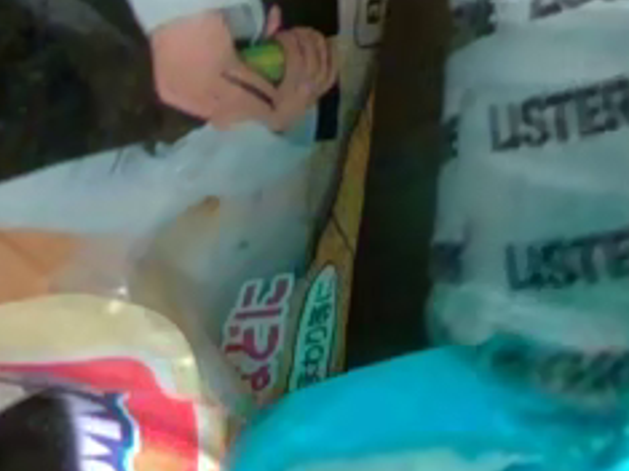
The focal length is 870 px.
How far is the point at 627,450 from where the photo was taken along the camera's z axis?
0.075 metres

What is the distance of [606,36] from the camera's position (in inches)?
2.75

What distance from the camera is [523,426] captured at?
7.8 cm

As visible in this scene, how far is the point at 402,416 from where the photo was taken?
8.2 cm

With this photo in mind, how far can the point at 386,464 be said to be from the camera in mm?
80

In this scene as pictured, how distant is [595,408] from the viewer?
76 mm

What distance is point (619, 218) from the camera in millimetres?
73
